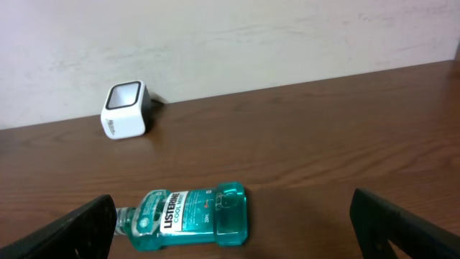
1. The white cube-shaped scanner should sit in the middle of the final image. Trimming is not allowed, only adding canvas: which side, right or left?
left
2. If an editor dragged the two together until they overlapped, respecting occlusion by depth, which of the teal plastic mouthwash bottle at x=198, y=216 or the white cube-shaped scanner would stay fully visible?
the teal plastic mouthwash bottle
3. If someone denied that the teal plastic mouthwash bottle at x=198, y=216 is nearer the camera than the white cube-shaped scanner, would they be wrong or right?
wrong
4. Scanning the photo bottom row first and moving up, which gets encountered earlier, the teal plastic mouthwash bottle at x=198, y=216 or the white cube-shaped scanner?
the teal plastic mouthwash bottle
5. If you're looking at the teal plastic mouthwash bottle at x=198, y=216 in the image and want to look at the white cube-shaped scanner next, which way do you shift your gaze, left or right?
left
